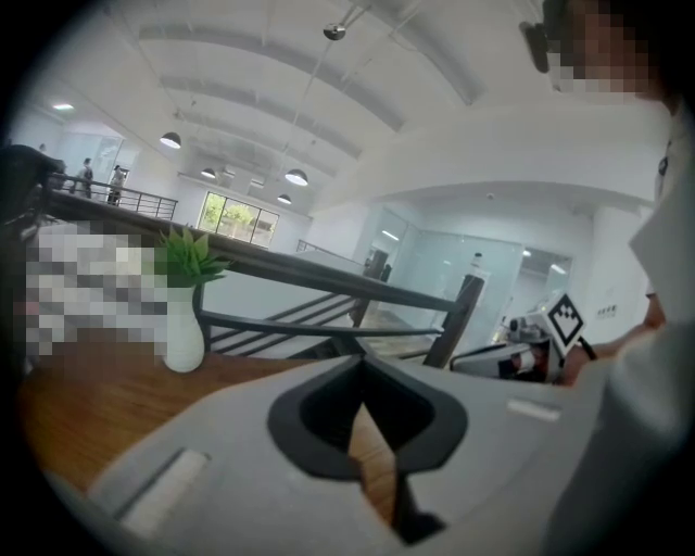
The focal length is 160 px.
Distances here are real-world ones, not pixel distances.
Straight-line distance, the spot at pixel (475, 333) to the spot at pixel (349, 199): 3.8 m.
Between the spot at pixel (419, 140) and the spot at pixel (475, 333), the one more in the foreground is the spot at pixel (419, 140).
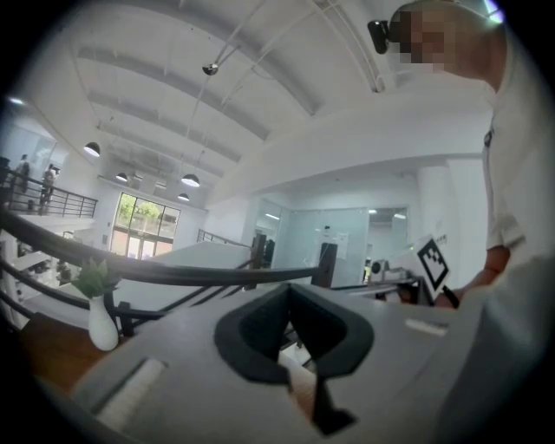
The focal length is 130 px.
Straight-line distance, the spot at pixel (216, 166) to the spot at pixel (310, 154): 4.2 m.
Between the spot at pixel (204, 192) and the spot at pixel (180, 114), the one more in the foreground is the spot at pixel (180, 114).
